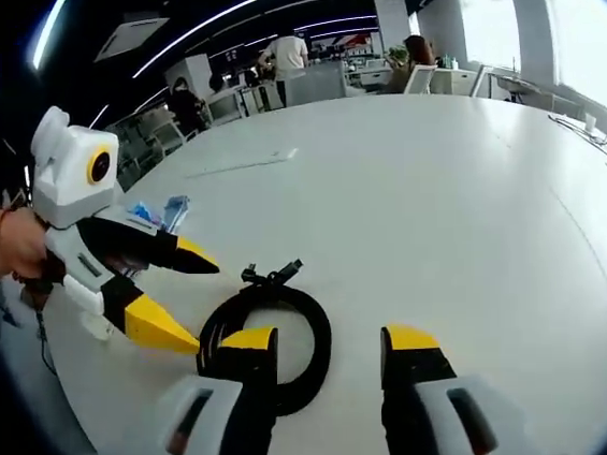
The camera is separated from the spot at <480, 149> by 11.9 inches.
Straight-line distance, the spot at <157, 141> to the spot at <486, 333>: 149.0 inches.
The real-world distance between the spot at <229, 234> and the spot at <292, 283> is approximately 5.1 inches.
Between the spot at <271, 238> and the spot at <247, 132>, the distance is 23.2 inches.
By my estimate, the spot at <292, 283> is 8.1 inches from the camera.
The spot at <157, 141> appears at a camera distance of 107.4 inches.
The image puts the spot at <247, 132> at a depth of 28.2 inches.
